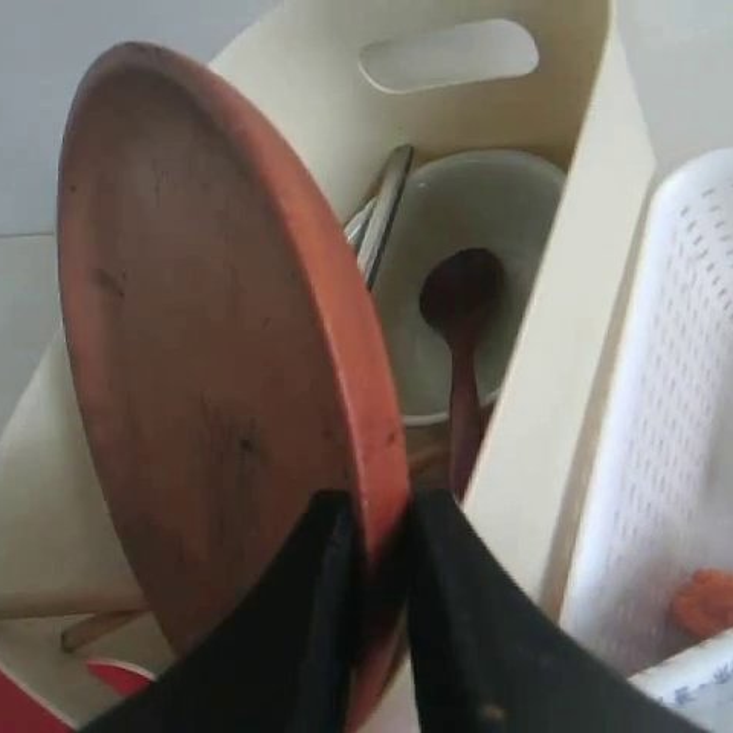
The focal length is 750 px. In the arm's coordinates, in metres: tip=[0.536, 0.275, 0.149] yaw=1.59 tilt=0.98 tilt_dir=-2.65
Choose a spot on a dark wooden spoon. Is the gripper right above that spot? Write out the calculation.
Dark wooden spoon: pixel (460, 330)
Going straight down, the gripper lands at: (611, 623)
Gap right in the picture ≈ -0.055 m
Gap up in the picture ≈ 0.117 m
Picture right, in the arm's axes = (cos(yaw), sin(yaw)) = (cos(1.59), sin(1.59)) = (-0.019, 1.000)
Picture up, in the arm's axes = (-sin(yaw), cos(yaw)) = (-1.000, -0.019)
Move = gap right · picture right + gap up · picture up = -0.055 · (-0.019, 1.000) + 0.117 · (-1.000, -0.019) = (-0.116, -0.057) m
New position = tip + move = (0.536, 0.275) + (-0.116, -0.057) = (0.420, 0.218) m
Length of the move = √((-0.116)² + (-0.057)²) = 0.129 m
Lined up (within 0.02 m)? 0.129 ≥ 0.02, so no
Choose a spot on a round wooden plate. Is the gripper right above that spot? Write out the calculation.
Round wooden plate: pixel (197, 351)
Going straight down, the gripper lands at: (611, 623)
Gap right in the picture ≈ -0.053 m
Gap up in the picture ≈ 0.049 m
Picture right, in the arm's axes = (cos(yaw), sin(yaw)) = (cos(1.59), sin(1.59)) = (-0.019, 1.000)
Picture up, in the arm's axes = (-sin(yaw), cos(yaw)) = (-1.000, -0.019)
Move = gap right · picture right + gap up · picture up = -0.053 · (-0.019, 1.000) + 0.049 · (-1.000, -0.019) = (-0.048, -0.054) m
New position = tip + move = (0.536, 0.275) + (-0.048, -0.054) = (0.488, 0.221) m
Length of the move = √((-0.048)² + (-0.054)²) = 0.072 m
Lined up (within 0.02 m)? 0.072 ≥ 0.02, so no
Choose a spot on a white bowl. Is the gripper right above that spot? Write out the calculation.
White bowl: pixel (504, 213)
Going straight down, the gripper lands at: (611, 623)
Gap right in the picture ≈ -0.032 m
Gap up in the picture ≈ 0.168 m
Picture right, in the arm's axes = (cos(yaw), sin(yaw)) = (cos(1.59), sin(1.59)) = (-0.019, 1.000)
Picture up, in the arm's axes = (-sin(yaw), cos(yaw)) = (-1.000, -0.019)
Move = gap right · picture right + gap up · picture up = -0.032 · (-0.019, 1.000) + 0.168 · (-1.000, -0.019) = (-0.167, -0.035) m
New position = tip + move = (0.536, 0.275) + (-0.167, -0.035) = (0.369, 0.240) m
Length of the move = √((-0.167)² + (-0.035)²) = 0.171 m
Lined up (within 0.02 m)? 0.171 ≥ 0.02, so no
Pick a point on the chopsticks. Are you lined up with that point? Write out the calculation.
Chopsticks: pixel (2, 608)
Going straight down, the gripper lands at: (611, 623)
Gap right in the picture ≈ -0.160 m
Gap up in the picture ≈ 0.005 m
Picture right, in the arm's axes = (cos(yaw), sin(yaw)) = (cos(1.59), sin(1.59)) = (-0.019, 1.000)
Picture up, in the arm's axes = (-sin(yaw), cos(yaw)) = (-1.000, -0.019)
Move = gap right · picture right + gap up · picture up = -0.160 · (-0.019, 1.000) + 0.005 · (-1.000, -0.019) = (-0.002, -0.160) m
New position = tip + move = (0.536, 0.275) + (-0.002, -0.160) = (0.534, 0.115) m
Length of the move = √((-0.002)² + (-0.160)²) = 0.160 m
Lined up (within 0.02 m)? 0.160 ≥ 0.02, so no
